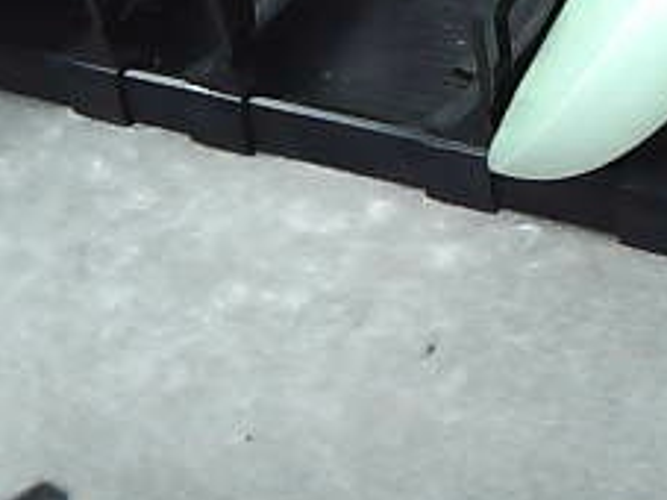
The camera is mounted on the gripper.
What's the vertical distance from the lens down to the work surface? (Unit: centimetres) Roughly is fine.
30
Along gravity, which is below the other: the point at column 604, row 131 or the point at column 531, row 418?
point at column 531, row 418
